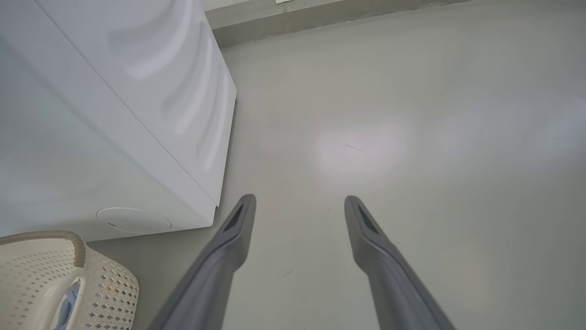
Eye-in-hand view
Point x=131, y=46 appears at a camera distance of 24.8 cm.
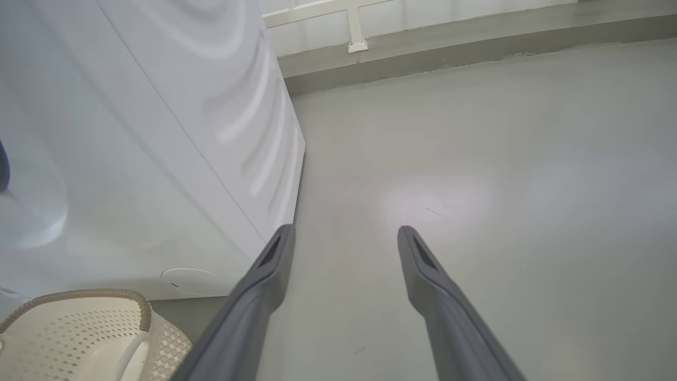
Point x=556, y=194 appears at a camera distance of 42.9 cm.
